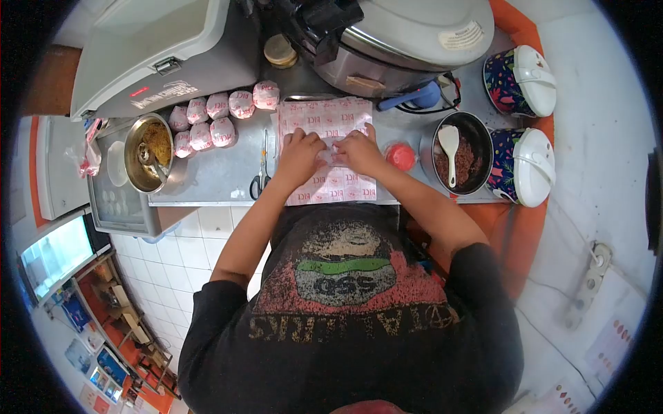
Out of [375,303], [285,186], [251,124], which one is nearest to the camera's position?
[375,303]

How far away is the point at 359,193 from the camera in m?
0.60

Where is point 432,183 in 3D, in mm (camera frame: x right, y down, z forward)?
(305, -58, 634)

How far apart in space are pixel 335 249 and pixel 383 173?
204 mm

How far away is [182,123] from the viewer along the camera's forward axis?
0.48 m

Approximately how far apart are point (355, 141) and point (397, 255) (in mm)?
258

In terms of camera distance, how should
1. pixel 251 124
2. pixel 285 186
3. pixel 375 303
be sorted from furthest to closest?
pixel 251 124 > pixel 285 186 > pixel 375 303

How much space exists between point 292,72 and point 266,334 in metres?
0.61

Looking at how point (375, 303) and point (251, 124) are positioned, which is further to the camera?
point (251, 124)

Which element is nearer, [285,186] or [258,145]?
[285,186]

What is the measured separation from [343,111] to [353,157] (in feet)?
0.62

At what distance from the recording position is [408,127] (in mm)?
598

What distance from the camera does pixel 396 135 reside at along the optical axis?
0.60 m

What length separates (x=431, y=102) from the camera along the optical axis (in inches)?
22.52

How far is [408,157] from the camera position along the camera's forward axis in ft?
1.83

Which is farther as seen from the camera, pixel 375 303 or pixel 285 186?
pixel 285 186

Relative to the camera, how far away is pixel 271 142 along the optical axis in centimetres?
57.2

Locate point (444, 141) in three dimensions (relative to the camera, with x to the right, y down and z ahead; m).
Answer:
(0.336, -0.190, 0.586)

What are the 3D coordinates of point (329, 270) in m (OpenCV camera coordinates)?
(-0.010, 0.090, 0.269)

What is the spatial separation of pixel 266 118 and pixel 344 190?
12.16 inches

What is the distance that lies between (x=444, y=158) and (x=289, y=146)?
47.6cm

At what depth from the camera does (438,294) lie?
0.22 m

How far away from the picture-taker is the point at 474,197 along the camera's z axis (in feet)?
2.17
